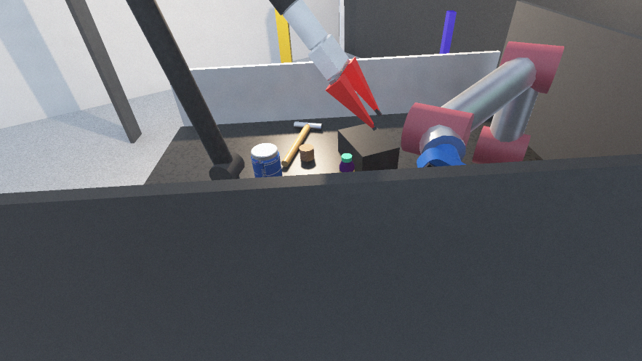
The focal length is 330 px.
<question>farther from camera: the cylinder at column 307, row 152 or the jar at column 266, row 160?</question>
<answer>The cylinder</answer>
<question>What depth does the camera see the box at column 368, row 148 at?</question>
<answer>About 0.999 m</answer>
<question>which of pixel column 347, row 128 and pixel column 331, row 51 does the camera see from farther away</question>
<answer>Pixel column 347, row 128</answer>
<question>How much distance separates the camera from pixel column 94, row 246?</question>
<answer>About 0.380 m</answer>
